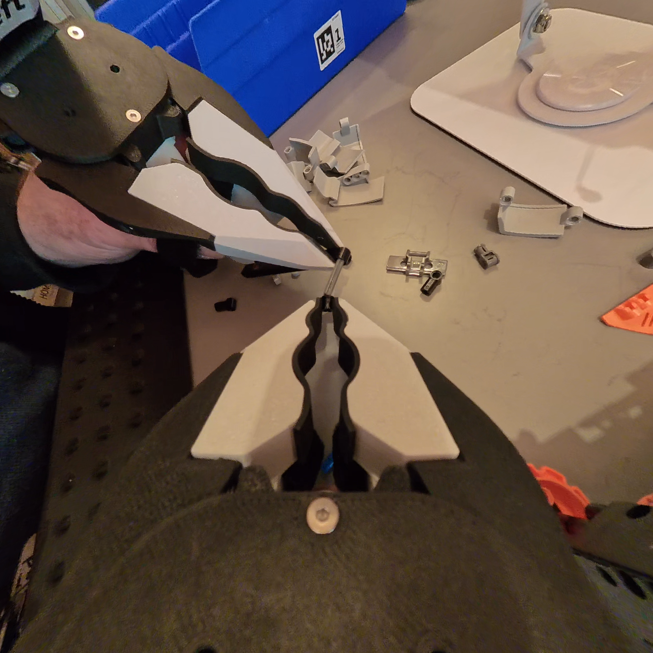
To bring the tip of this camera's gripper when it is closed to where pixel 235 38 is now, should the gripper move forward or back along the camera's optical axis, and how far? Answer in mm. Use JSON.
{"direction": "forward", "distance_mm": 69}

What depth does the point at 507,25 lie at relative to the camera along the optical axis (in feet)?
0.877

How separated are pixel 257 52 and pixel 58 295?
0.346 metres

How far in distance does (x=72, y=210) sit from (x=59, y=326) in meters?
0.143

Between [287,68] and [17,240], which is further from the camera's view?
[287,68]

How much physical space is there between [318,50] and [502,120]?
199mm

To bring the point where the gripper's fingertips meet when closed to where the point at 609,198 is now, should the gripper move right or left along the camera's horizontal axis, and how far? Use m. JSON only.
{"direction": "right", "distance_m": 0.173}

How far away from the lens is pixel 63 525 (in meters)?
0.154

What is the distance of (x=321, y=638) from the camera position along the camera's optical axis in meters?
0.037

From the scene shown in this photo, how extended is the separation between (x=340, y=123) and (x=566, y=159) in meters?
0.170

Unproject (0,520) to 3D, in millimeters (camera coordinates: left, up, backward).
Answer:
(178, -106, -149)

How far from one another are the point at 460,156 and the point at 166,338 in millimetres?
265

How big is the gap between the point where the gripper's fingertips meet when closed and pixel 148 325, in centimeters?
14.4

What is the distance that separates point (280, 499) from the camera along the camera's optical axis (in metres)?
0.052

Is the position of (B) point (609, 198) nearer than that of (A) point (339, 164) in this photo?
Yes

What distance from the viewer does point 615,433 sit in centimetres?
12.5

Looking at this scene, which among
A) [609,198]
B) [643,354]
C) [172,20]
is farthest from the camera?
[172,20]

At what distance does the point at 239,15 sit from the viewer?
8.41 inches

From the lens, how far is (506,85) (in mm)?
230

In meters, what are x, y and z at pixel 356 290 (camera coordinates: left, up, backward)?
(-0.021, 0.025, -0.192)

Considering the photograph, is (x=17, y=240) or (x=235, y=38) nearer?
(x=17, y=240)

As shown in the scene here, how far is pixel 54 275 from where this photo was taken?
0.653ft

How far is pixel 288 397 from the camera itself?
0.078 m

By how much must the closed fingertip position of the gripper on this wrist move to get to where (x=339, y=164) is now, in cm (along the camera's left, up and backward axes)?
(-1.1, 12.4, -8.3)

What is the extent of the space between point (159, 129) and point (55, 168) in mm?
50

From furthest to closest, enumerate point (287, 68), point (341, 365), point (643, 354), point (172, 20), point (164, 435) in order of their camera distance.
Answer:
point (172, 20) > point (287, 68) > point (643, 354) > point (341, 365) > point (164, 435)

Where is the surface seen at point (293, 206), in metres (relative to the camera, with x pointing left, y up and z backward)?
(0.018, 0.065, -0.149)
